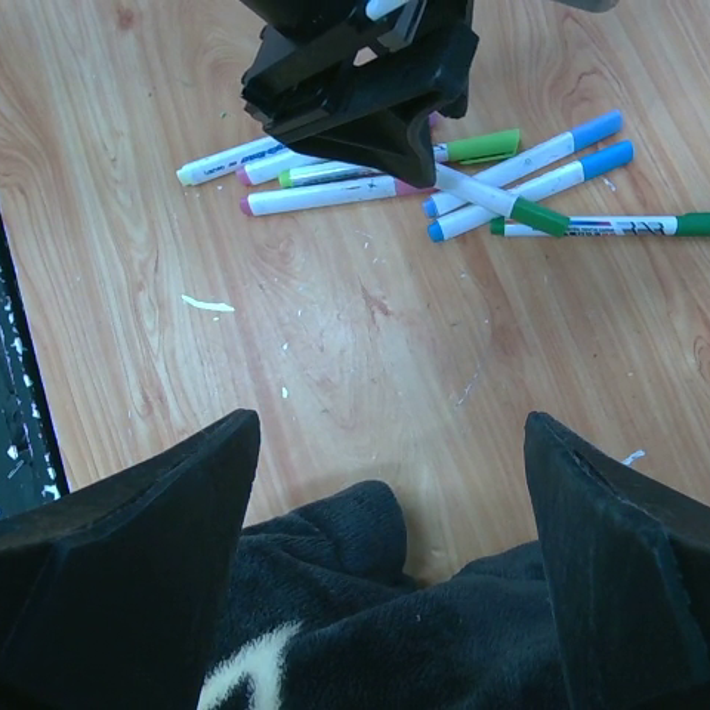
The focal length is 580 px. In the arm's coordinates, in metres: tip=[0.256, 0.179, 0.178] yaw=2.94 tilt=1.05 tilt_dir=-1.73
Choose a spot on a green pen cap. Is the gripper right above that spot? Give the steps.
Green pen cap: at (552, 222)
Where the gripper would land: (423, 444)
Error right in the image ≈ 0.070 m
Error up in the image ≈ 0.114 m
Image right, in the arm's axes = (cos(yaw), sin(yaw)) = (cos(2.94), sin(2.94)) = (-0.980, 0.200)
Image up, in the arm's axes = (-sin(yaw), cos(yaw)) = (-0.200, -0.980)
Move = error right × image right + error up × image up = 0.070 × (-0.980, 0.200) + 0.114 × (-0.200, -0.980) = (-0.091, -0.098) m
Goal = tip + move = (0.256, 0.179) + (-0.091, -0.098) = (0.165, 0.081) m
Length of the move = √((-0.091)² + (-0.098)²) = 0.134 m
Lined up (within 0.02 m)? 0.134 ≥ 0.02, so no
